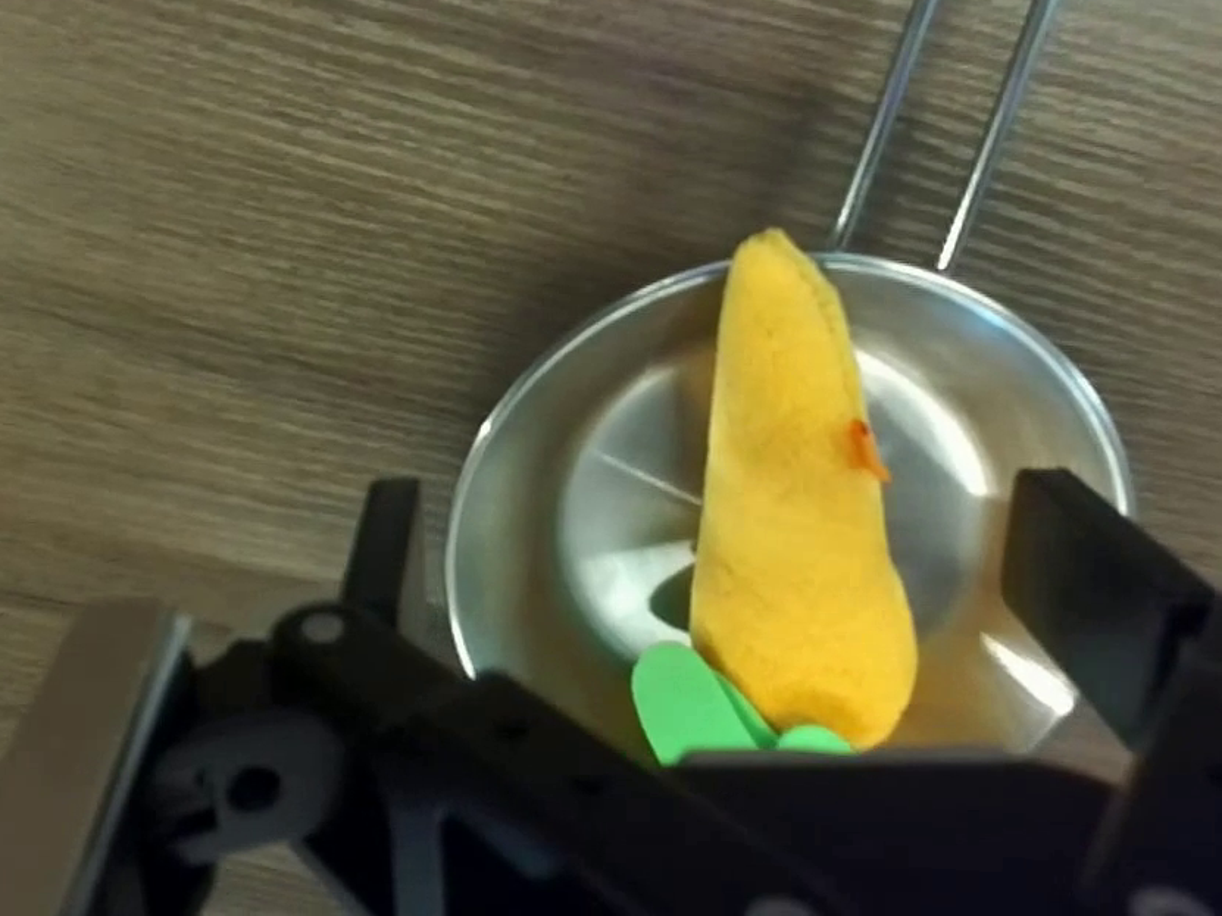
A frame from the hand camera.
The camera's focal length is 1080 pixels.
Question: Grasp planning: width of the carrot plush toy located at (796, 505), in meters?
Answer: 0.04 m, roughly.

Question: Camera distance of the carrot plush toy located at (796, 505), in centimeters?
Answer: Approximately 20 cm.

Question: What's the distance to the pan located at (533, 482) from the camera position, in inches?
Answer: That's 9 in.

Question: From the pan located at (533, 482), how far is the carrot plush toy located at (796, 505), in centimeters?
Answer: It's about 6 cm.

